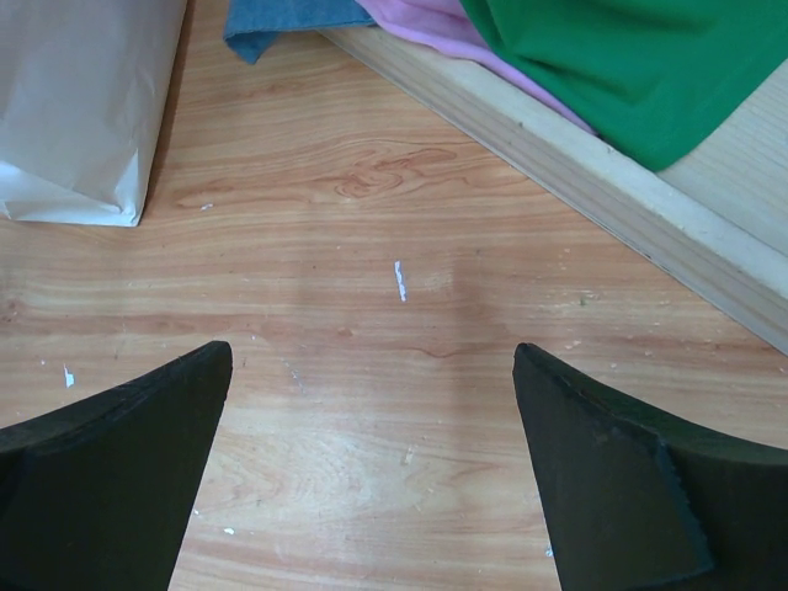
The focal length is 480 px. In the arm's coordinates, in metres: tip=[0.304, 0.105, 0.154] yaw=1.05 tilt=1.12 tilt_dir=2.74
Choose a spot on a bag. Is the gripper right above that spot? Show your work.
Bag: pixel (86, 64)
Going straight down, the gripper lands at: (434, 382)
Gap right in the picture ~ -0.190 m
Gap up in the picture ~ 0.181 m
Picture right, in the arm's axes = (cos(yaw), sin(yaw)) = (cos(1.05), sin(1.05)) = (0.498, 0.867)
Picture up, in the arm's axes = (-sin(yaw), cos(yaw)) = (-0.867, 0.498)
Move = gap right * picture right + gap up * picture up = -0.190 * (0.498, 0.867) + 0.181 * (-0.867, 0.498) = (-0.252, -0.075) m
Target = tip + move = (0.304, 0.105) + (-0.252, -0.075) = (0.052, 0.030) m
Distance to move = sqrt((-0.252)**2 + (-0.075)**2) = 0.263 m
Lined up (within 0.02 m)? 0.263 >= 0.02, so no
